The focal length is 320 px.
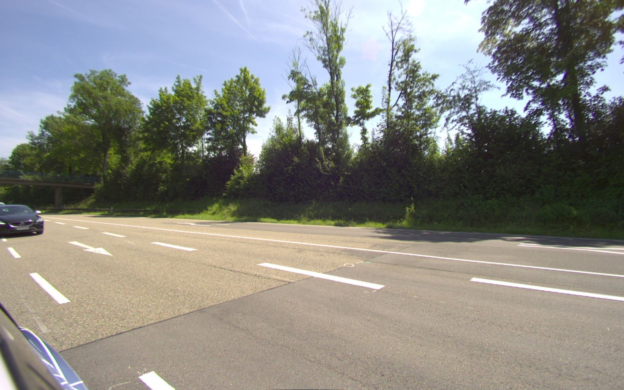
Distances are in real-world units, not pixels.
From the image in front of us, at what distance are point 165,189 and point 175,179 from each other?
1771 mm

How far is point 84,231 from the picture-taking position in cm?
1652

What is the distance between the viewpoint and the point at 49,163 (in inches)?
2556

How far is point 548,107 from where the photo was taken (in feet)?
55.3

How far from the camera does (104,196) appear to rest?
51.6m

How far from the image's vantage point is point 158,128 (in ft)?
119

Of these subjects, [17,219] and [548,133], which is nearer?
[17,219]

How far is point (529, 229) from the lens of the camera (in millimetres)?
12843

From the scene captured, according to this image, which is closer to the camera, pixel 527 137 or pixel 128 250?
pixel 128 250

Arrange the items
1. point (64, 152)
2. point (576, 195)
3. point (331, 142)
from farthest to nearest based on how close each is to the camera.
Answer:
1. point (64, 152)
2. point (331, 142)
3. point (576, 195)

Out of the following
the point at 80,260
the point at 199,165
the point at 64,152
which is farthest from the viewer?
the point at 64,152

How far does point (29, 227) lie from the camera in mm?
15566

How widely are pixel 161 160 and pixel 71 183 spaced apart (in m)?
35.5

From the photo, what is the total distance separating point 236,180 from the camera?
34176 mm

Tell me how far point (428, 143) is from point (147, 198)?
3730cm

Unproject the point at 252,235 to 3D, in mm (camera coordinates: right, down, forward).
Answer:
(-2183, 1625, 13022)

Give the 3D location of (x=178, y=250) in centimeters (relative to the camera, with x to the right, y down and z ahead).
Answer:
(-383, 163, 966)

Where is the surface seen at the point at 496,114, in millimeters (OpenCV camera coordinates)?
(10526, -4313, 18065)

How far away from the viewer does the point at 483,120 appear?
18671mm

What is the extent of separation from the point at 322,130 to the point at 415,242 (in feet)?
54.2

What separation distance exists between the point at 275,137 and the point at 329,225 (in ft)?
45.6

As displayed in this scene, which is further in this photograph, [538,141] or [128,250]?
[538,141]

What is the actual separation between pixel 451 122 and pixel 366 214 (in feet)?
24.4
